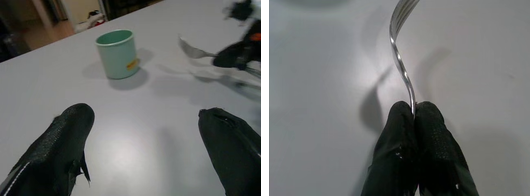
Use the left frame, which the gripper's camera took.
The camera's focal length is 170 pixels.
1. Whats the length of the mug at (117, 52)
0.106 meters
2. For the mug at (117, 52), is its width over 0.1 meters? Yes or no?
No
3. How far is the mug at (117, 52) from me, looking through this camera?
0.306 meters
